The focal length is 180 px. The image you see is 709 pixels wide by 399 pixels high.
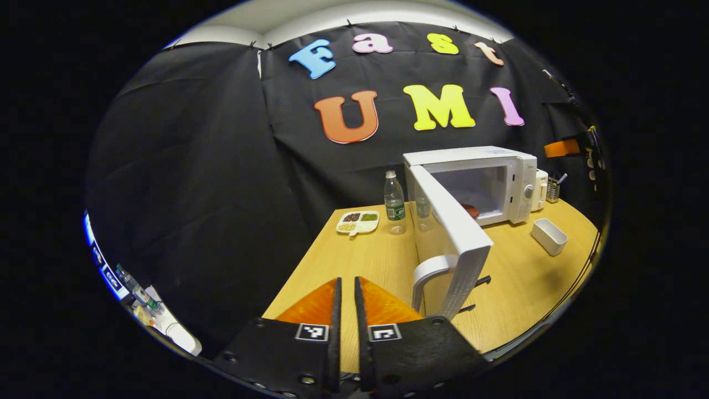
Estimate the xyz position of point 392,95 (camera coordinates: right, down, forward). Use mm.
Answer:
(196, -593, 703)

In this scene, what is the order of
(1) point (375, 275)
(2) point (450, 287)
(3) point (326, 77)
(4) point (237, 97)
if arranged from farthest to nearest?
(3) point (326, 77)
(4) point (237, 97)
(1) point (375, 275)
(2) point (450, 287)

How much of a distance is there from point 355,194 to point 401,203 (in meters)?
0.372

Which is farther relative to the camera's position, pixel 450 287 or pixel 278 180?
pixel 278 180

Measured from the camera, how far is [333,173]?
0.849 metres

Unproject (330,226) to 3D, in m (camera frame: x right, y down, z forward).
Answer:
(-0.090, 0.108, 0.697)

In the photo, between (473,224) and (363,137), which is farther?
(363,137)

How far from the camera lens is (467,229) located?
120 millimetres

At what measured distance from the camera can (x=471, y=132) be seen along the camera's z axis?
27.67 inches

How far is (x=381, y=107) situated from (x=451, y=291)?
865mm

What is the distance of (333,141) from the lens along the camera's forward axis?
80.5 cm

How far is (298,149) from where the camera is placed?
809mm

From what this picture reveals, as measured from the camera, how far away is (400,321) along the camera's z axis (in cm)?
7.6

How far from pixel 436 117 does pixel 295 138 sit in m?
0.717

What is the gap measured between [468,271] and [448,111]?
919mm

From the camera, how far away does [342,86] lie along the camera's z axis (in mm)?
707

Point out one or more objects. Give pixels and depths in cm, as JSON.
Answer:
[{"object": "microwave", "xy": [487, 182], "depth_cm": 47.2}]

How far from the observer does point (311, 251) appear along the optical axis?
0.538m
